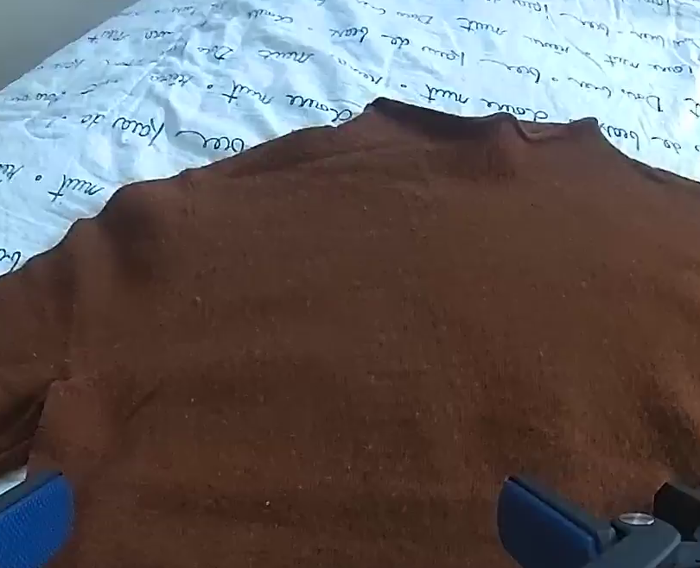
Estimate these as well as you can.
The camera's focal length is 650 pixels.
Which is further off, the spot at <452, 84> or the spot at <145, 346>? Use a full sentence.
Seen from the camera, of the spot at <452, 84> and the spot at <145, 346> the further one is the spot at <452, 84>.

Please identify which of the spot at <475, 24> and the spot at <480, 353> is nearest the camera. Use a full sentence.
Between the spot at <480, 353> and the spot at <475, 24>, the nearer to the camera turns out to be the spot at <480, 353>.

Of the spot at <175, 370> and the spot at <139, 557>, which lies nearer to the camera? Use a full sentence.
Comparing how far the spot at <175, 370> and the spot at <139, 557> are from the camera, the nearer is the spot at <139, 557>.

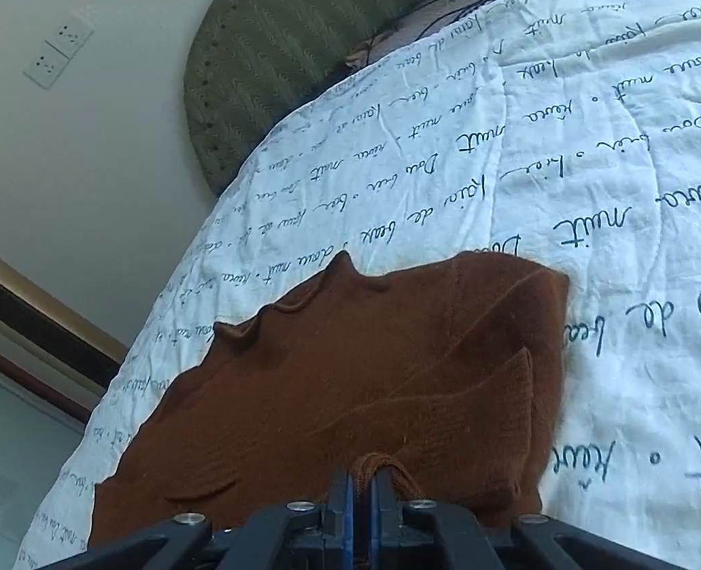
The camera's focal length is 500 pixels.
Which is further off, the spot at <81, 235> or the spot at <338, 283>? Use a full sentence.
Seen from the camera, of the spot at <81, 235> and the spot at <338, 283> the further one is the spot at <81, 235>.

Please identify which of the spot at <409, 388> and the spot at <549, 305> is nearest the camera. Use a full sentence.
Between the spot at <549, 305> and the spot at <409, 388>, the nearer to the camera turns out to be the spot at <549, 305>.

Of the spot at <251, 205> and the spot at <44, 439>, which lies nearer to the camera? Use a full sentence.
Comparing how far the spot at <251, 205> and the spot at <44, 439> are from the camera, the nearer is the spot at <251, 205>.

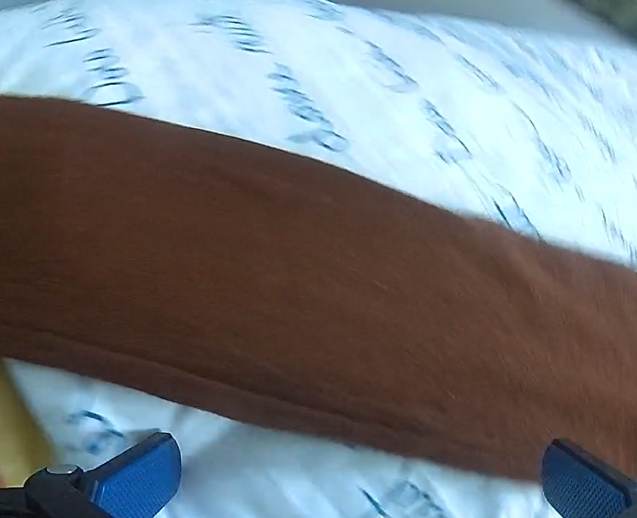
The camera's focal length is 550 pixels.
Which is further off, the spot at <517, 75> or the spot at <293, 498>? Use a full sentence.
Seen from the camera, of the spot at <517, 75> and the spot at <293, 498> the further one is the spot at <517, 75>.

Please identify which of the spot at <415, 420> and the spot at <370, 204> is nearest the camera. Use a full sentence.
Between the spot at <370, 204> and the spot at <415, 420>, the nearer to the camera turns out to be the spot at <415, 420>.

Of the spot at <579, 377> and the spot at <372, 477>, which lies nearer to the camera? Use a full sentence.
Comparing how far the spot at <579, 377> and the spot at <372, 477> are from the camera, the nearer is the spot at <372, 477>.

